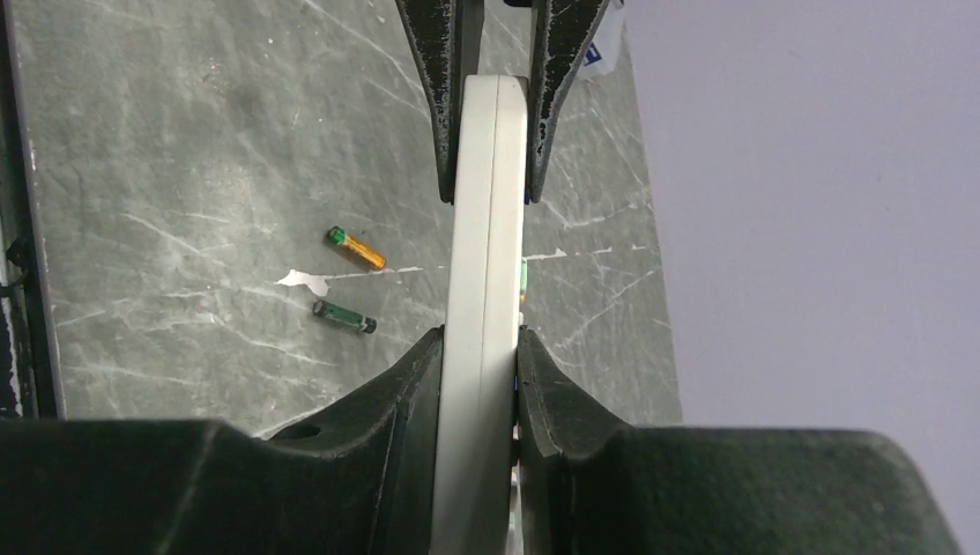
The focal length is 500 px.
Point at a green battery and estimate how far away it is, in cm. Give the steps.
Pixel: (328, 311)
Edge pixels: (314, 306), (374, 328)
Apparent size = √((374 - 314)² + (328 - 306)²) = 64 px
Actual size ≈ 4.2 cm
Depth = focal length × actual size / apparent size = 500 × 4.2 / 64 = 32.8 cm
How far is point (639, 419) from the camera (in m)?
0.643
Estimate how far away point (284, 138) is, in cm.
30.8
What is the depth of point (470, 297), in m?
0.130
